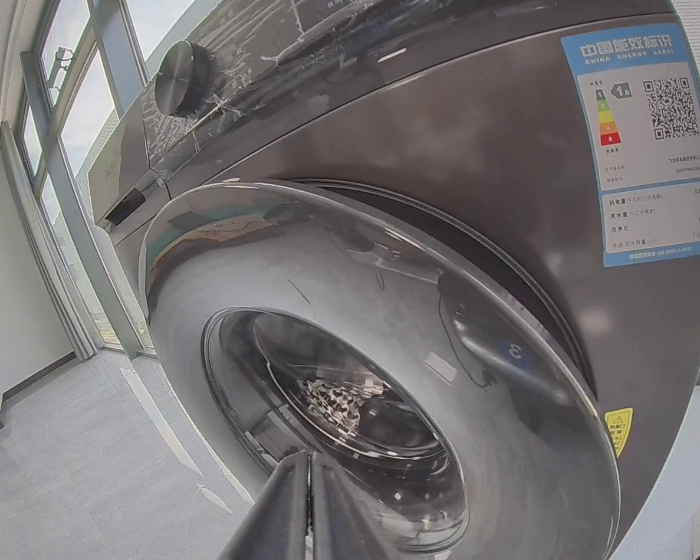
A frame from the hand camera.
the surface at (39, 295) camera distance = 2.23 m
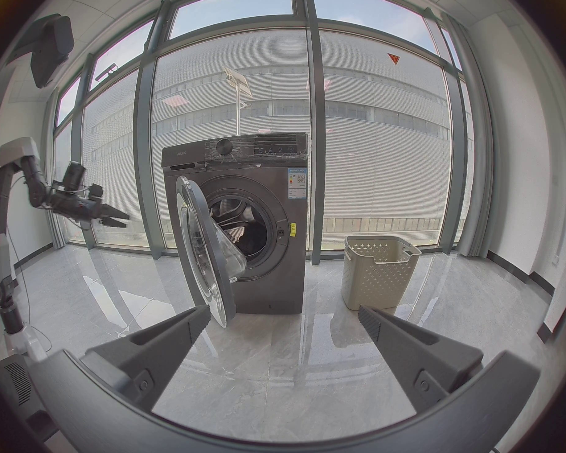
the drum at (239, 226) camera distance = 0.66 m
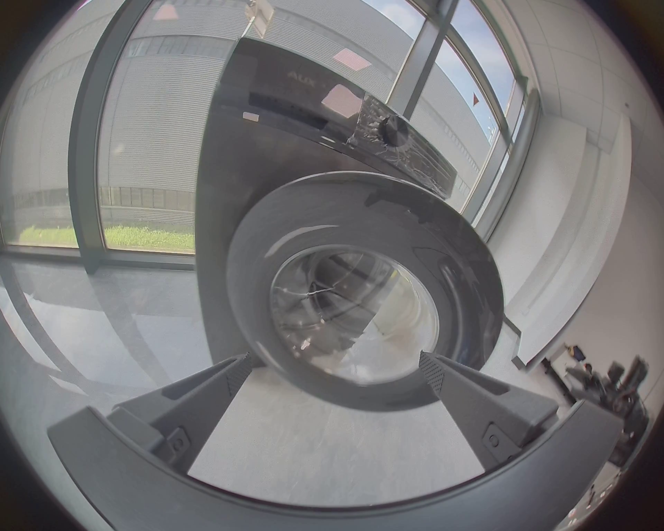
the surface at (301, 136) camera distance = 0.23 m
